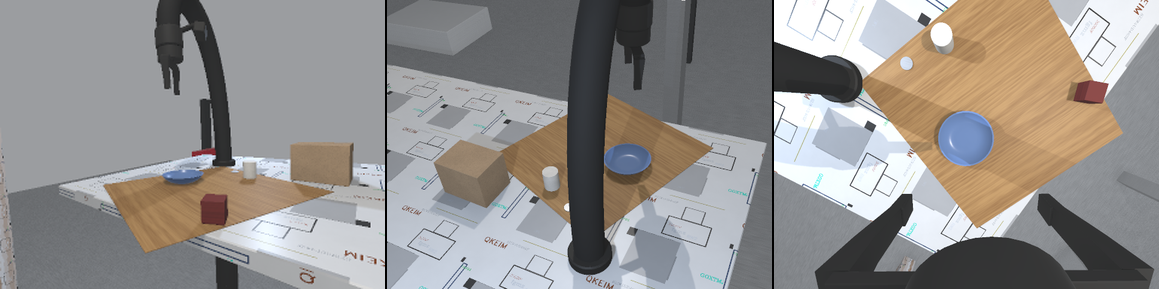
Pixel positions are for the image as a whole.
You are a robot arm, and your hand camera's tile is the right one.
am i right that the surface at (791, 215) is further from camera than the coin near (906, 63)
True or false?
True.
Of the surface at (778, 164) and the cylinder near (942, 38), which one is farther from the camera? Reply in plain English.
Comparing how far the cylinder near (942, 38) and the surface at (778, 164) are from the camera, the farther is the surface at (778, 164).
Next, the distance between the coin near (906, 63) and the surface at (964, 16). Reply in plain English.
The segment joining the coin near (906, 63) and the surface at (964, 16) has a length of 14.7 centimetres.
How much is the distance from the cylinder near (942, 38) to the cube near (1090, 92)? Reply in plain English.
Between the cylinder near (942, 38) and the cube near (1090, 92), the distance is 29.6 centimetres.
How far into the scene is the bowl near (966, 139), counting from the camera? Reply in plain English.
The range from the camera to the bowl near (966, 139) is 39.2 centimetres.
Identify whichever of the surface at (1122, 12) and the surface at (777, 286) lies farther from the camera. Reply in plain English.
Depth comparison of the surface at (1122, 12) and the surface at (777, 286): the farther is the surface at (777, 286).
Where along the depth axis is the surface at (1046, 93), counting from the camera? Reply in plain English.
From the viewpoint of this photo, the surface at (1046, 93) is 37.8 centimetres away.
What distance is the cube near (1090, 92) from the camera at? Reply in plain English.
Measured from the camera, the cube near (1090, 92) is 34.2 centimetres away.
